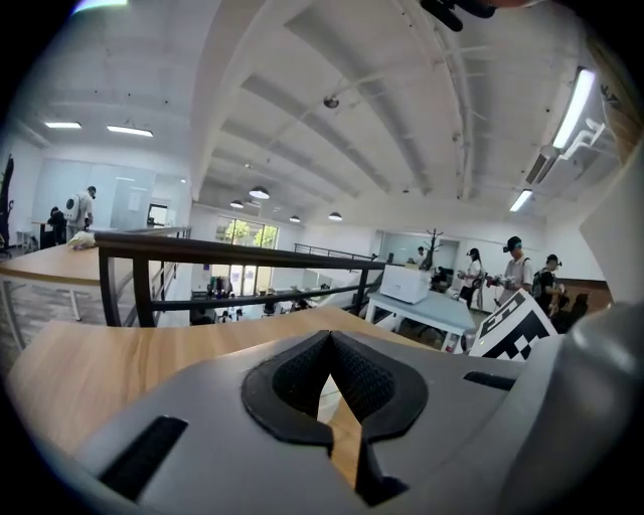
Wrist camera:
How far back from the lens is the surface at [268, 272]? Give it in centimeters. 692 centimeters
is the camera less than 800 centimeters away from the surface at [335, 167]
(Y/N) Y
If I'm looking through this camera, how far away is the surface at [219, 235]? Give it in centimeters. 541 centimeters
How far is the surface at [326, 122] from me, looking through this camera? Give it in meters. 2.62 meters
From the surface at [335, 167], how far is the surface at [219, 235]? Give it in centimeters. 510 centimeters
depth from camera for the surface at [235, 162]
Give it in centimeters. 388 centimeters
